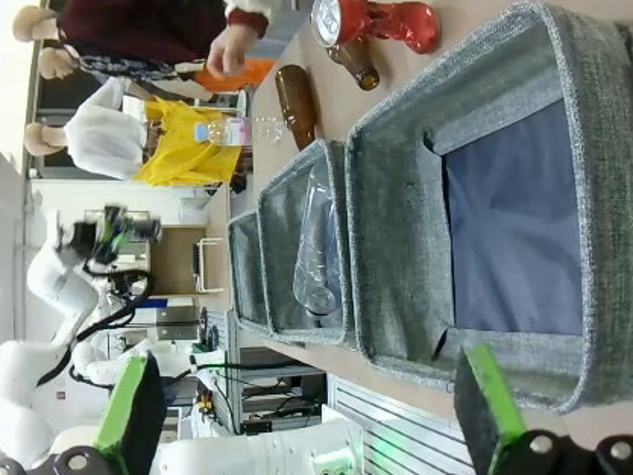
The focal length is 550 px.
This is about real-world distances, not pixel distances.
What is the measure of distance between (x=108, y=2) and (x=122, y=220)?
1222mm

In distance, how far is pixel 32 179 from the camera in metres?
5.05

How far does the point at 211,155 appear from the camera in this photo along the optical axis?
104.21 inches

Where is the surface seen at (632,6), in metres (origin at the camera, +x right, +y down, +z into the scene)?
(0.202, -0.144, 0.289)

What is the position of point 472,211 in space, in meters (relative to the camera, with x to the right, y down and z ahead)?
(0.135, -0.022, 0.461)

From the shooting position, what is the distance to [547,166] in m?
0.37

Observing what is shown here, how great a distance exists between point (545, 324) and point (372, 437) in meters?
0.71

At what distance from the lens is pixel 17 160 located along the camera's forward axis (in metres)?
4.79

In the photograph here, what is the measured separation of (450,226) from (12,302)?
5204 millimetres

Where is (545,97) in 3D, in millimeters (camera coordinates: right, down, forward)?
(163, -98, 359)

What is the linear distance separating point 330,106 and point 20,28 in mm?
1713

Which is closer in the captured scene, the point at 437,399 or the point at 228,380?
the point at 437,399

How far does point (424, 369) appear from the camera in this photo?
43.3 centimetres

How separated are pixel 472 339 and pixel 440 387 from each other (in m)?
0.08

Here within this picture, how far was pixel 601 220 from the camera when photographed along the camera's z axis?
24.1 cm

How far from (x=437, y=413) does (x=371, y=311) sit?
0.14 m

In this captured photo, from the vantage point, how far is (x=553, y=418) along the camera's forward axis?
1.225 ft

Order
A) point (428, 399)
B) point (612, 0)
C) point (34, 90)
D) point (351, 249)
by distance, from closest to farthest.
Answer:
1. point (612, 0)
2. point (351, 249)
3. point (428, 399)
4. point (34, 90)

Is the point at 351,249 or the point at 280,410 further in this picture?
the point at 280,410

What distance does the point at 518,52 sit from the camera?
319 mm

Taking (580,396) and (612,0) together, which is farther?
(612,0)

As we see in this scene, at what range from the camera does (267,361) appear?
2.54m

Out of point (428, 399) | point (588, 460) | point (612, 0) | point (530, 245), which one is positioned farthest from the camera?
point (428, 399)
